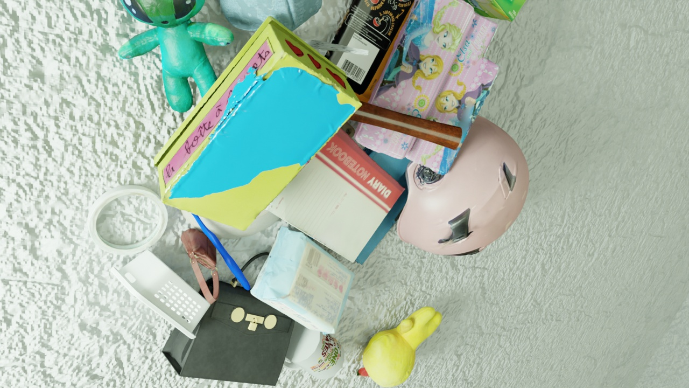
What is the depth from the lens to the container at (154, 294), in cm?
65.4
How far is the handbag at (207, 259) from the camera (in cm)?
64.4
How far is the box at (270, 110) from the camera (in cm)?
55.2
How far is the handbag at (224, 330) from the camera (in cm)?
76.9
